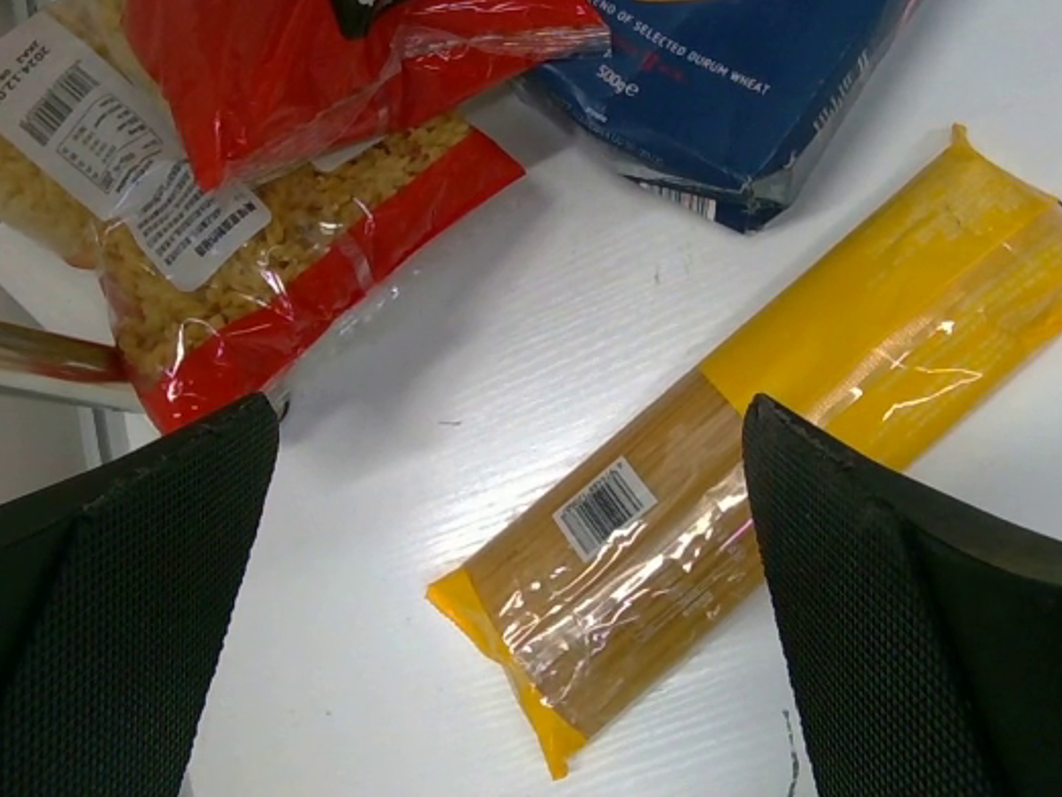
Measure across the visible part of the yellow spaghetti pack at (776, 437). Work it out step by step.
True span ≈ 27.8 cm
Edge pixels: (502, 663), (1059, 205)
Span in pixels = √((1059 − 502)² + (663 − 205)²) = 721 px
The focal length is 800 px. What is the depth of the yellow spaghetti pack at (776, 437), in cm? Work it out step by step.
Distance from the camera = focal length × true span / span in pixels = 800 × 27.8 / 721 = 30.8 cm
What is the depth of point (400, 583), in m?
0.362
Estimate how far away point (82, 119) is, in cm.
29.6
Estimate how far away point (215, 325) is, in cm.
28.8
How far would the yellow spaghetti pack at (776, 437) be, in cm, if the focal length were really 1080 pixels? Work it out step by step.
Distance from the camera = focal length × true span / span in pixels = 1080 × 27.8 / 721 = 41.6 cm
